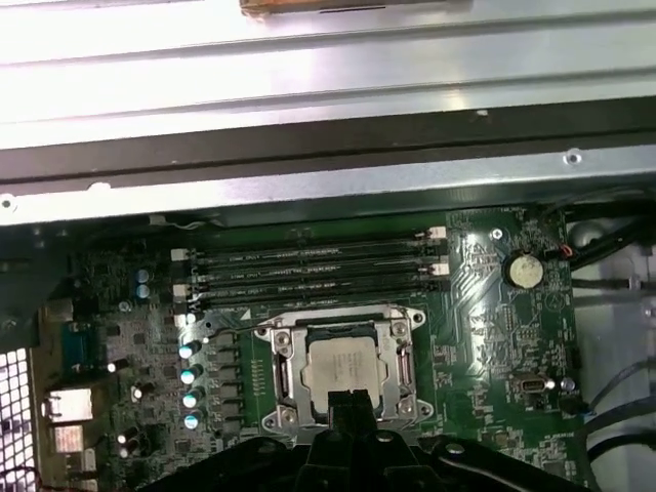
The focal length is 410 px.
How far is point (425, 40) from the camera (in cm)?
27.3
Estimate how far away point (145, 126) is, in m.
0.273
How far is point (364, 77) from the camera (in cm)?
27.3
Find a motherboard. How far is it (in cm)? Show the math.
Pixel: (217, 338)
Endpoints: (62, 352), (576, 344)
Apparent span = √((576 - 62)² + (352 - 344)²) = 514 px
Physical span ≈ 30.6 cm
Depth = focal length · physical span / apparent span = 410 · 30.6 / 514 = 24.4 cm
